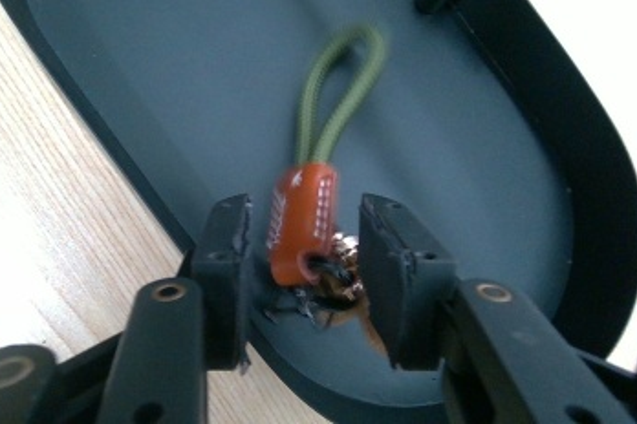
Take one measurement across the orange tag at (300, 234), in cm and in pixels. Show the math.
Actual size ~ 4.3 cm
Edges: (294, 285), (309, 164)
Apparent size = sqrt((309 - 294)**2 + (285 - 164)**2) = 122 px
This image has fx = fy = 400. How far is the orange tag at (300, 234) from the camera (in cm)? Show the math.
Depth = focal length * actual size / apparent size = 400 * 4.3 / 122 = 14.1 cm
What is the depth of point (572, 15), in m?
0.178
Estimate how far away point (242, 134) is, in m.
0.164
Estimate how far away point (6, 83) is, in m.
0.159
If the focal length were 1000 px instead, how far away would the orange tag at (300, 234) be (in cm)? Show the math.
Depth = focal length * actual size / apparent size = 1000 * 4.3 / 122 = 35.2 cm
